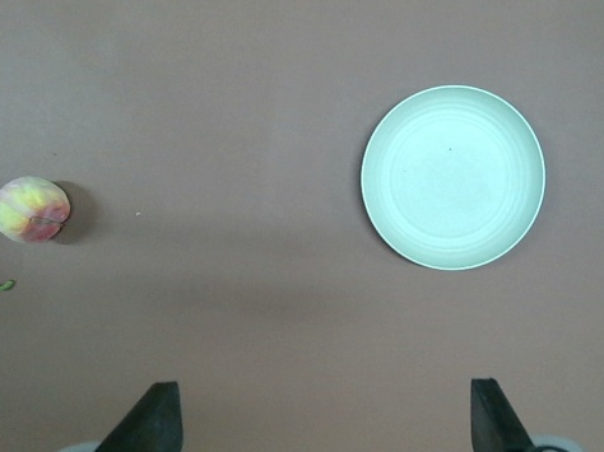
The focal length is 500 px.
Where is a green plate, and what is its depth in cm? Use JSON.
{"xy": [453, 168], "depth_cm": 61.7}
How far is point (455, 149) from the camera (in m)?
0.616
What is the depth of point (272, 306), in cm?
62.9
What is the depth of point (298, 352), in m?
0.632
